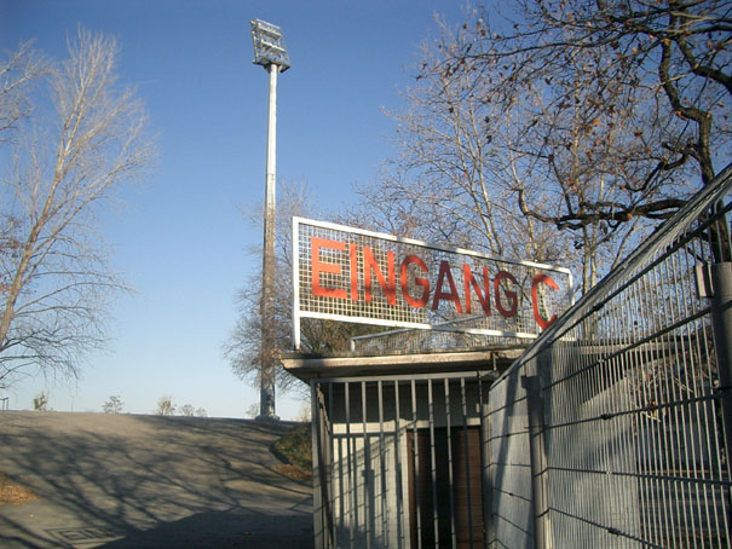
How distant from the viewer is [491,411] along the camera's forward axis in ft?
18.9

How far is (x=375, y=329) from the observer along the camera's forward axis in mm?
19719

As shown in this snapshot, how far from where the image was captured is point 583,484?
2.72 m

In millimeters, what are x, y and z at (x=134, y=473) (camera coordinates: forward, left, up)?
(21422, 6989, -6019)

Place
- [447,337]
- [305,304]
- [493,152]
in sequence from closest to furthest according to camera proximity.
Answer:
[305,304] → [447,337] → [493,152]

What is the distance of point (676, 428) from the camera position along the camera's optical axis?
183 cm

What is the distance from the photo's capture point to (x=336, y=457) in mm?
8469

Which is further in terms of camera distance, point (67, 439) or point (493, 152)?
point (67, 439)

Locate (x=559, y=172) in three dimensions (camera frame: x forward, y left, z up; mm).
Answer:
(13852, -3786, 1999)

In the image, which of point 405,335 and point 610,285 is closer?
point 610,285

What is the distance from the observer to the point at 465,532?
8.57 m

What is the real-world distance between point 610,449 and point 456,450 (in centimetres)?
673

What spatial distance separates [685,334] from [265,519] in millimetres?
15017

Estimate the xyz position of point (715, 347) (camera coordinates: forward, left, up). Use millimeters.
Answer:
(1663, -821, -172)

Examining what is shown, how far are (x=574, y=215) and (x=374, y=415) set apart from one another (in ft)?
17.0

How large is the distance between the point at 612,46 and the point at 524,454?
5985 mm

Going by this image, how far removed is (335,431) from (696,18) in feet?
19.7

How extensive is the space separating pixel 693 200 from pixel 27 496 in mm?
18937

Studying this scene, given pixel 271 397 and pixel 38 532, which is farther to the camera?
pixel 271 397

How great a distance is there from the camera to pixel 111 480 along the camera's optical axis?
20.3 meters

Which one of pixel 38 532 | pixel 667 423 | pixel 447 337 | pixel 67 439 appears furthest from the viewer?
pixel 67 439

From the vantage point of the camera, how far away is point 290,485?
70.5 feet

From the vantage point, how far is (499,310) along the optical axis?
10.6 m
